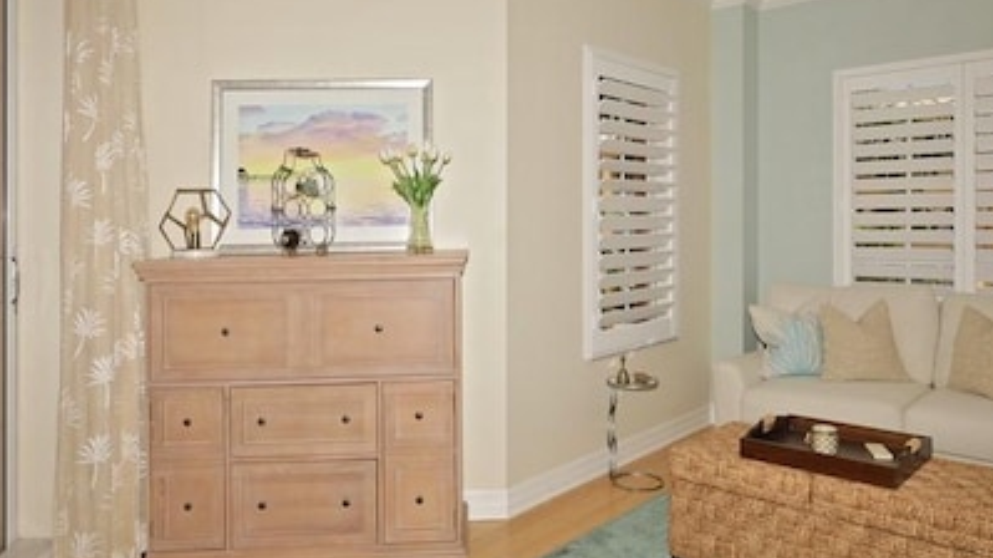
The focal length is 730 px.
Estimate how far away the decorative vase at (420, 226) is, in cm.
320.1
